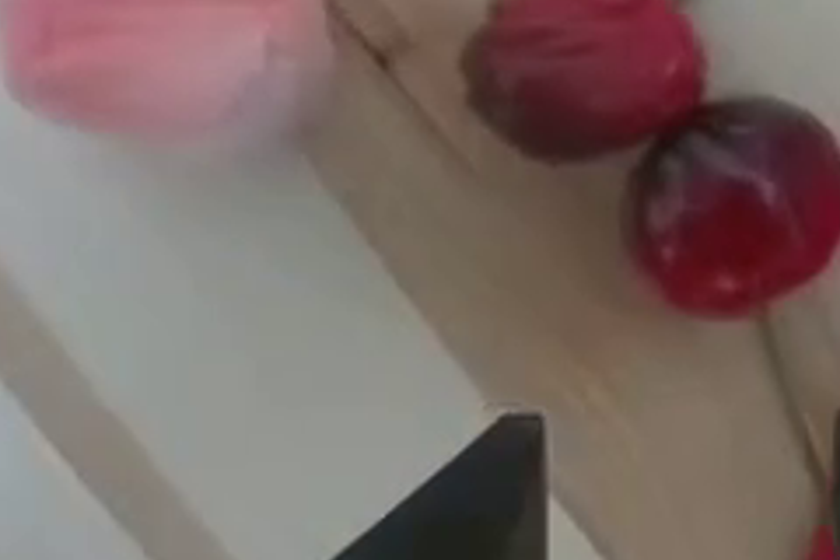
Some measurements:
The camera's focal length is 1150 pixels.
- What's the grasp width for the red cherry at (740, 183) in mm? Return JSON.
- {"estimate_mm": 21}
- From where this photo was taken, how far away is the red cherry at (740, 183) in mm? Return JSON.
- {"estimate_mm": 106}
